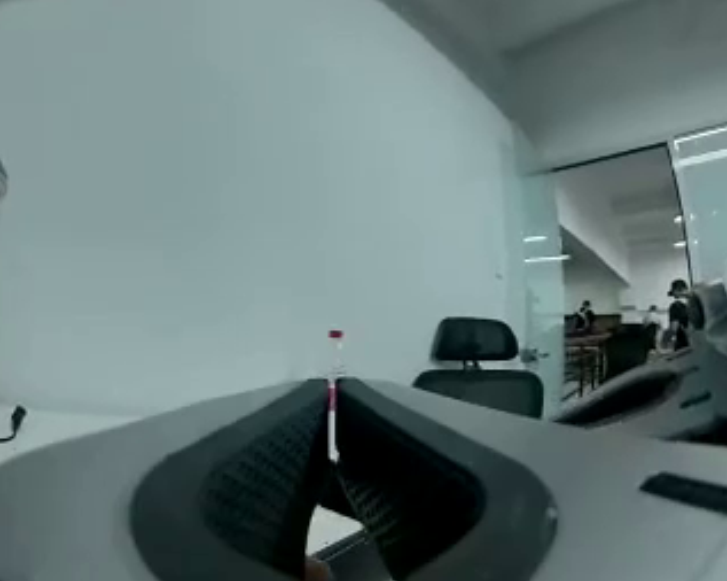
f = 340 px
Prompt: What's the camera's distance to point (496, 150), in centimetres? Answer in JSON.
Response: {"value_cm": 189.5}

Prompt: Please determine whether point (168, 97) is closer to the camera than point (294, 136). Answer in JSON.
Response: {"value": true}

Prompt: Can you estimate how far point (228, 230) is from point (496, 150), in centimetres? Answer in JSON.
Response: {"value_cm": 172.1}

Prompt: i need the depth for point (475, 297)
I need it in centimetres. Answer in JSON.
Response: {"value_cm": 161.5}

Prompt: Which is further into the scene, point (317, 129) or point (232, 58)? Answer in JSON.
Response: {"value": "point (317, 129)"}

Prompt: Tell me the distance from the viewpoint to point (228, 230). I need it in centimetres. Answer in JSON.
Response: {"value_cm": 79.3}

Prompt: what is distance between point (168, 97) and point (232, 58)
I need it in centimetres. Answer in JSON.
Response: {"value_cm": 24.0}

